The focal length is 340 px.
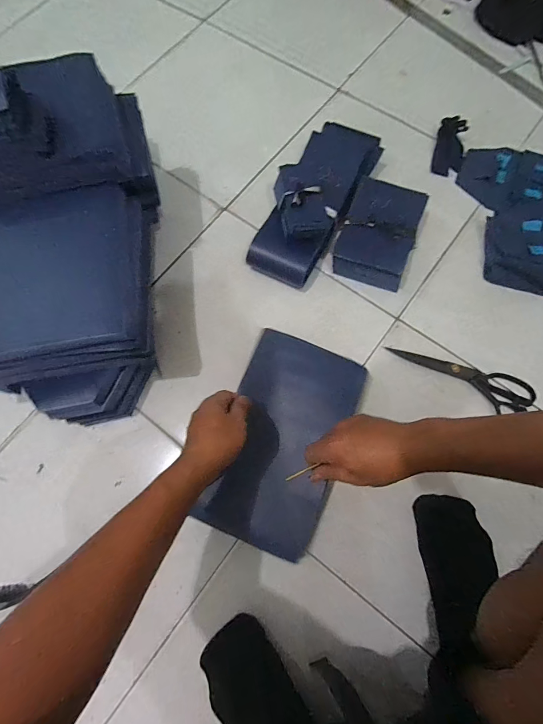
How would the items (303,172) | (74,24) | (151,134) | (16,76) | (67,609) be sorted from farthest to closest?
(74,24)
(151,134)
(303,172)
(16,76)
(67,609)

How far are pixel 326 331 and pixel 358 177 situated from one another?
12.03 inches

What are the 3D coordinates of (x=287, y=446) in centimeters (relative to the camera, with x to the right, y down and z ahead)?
(2.3, 12.5, 50.0)

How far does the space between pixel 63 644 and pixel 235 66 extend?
40.64 inches

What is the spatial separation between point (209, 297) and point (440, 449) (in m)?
0.458

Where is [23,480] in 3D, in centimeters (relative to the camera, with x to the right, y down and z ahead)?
(-39.8, 18.9, 54.3)

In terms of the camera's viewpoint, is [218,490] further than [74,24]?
No

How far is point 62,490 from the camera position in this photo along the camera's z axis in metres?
0.543

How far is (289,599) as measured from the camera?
479mm

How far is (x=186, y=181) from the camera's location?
2.276 feet

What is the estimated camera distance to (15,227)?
1.559ft

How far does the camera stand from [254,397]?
19.90 inches

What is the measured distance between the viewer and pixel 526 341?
583 mm

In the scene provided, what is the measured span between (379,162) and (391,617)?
79.3 cm

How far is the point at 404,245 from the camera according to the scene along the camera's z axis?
610mm

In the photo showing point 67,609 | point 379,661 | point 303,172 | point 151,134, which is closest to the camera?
point 67,609

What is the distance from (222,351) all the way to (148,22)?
920 mm

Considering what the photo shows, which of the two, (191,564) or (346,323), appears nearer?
(191,564)

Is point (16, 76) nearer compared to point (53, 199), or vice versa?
point (16, 76)

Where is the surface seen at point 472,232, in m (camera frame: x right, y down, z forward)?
(0.382, -0.246, 0.643)

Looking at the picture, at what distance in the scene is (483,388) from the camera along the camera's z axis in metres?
0.555

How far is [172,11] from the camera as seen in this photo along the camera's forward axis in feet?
2.859

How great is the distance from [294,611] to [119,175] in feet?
2.171
